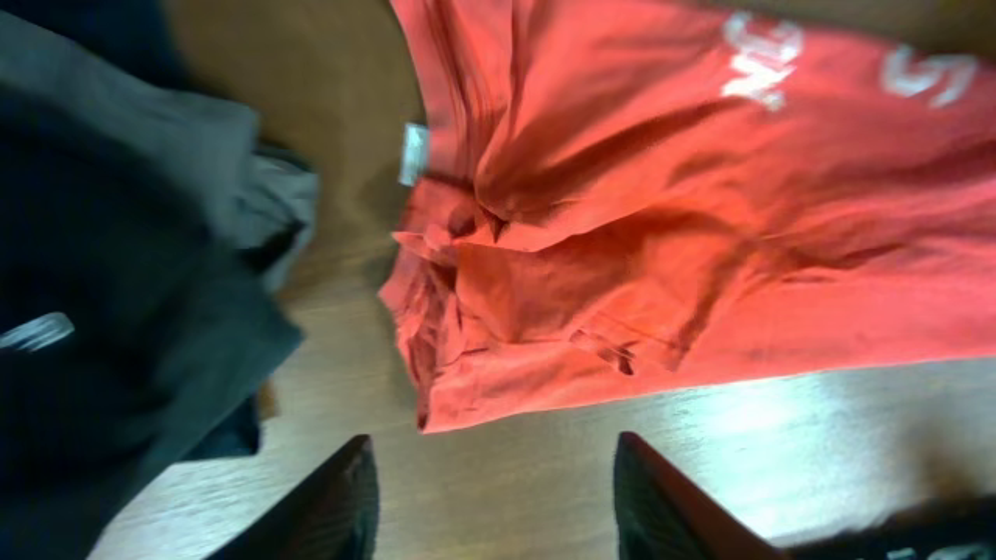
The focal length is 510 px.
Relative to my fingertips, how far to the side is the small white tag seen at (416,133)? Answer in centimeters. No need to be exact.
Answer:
left: 5 cm
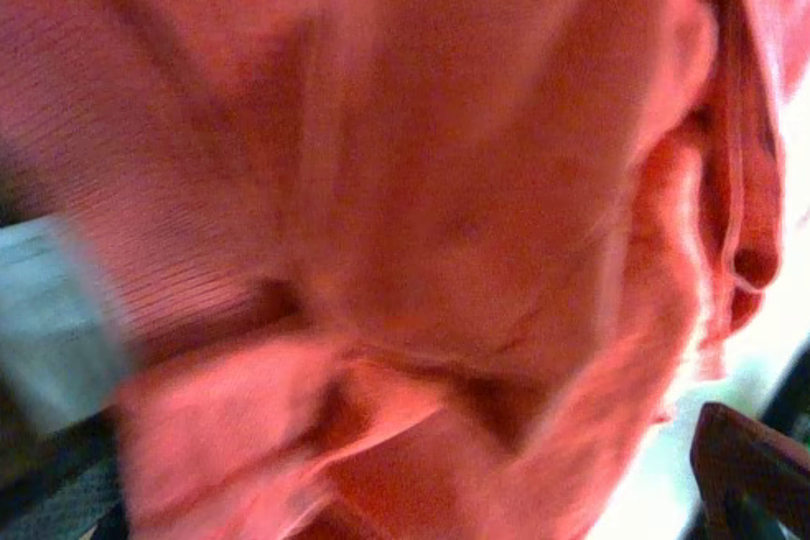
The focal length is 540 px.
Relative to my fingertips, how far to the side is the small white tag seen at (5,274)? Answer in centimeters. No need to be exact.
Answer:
left: 6 cm
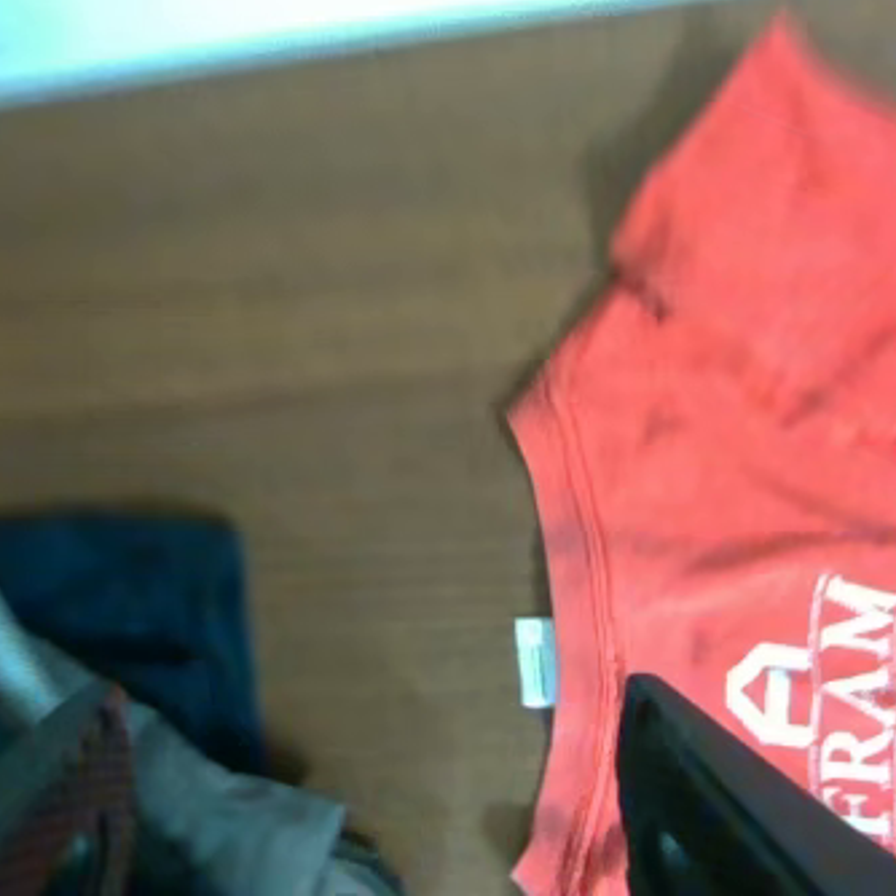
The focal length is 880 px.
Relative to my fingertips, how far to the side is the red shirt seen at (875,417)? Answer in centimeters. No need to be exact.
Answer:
right: 19 cm
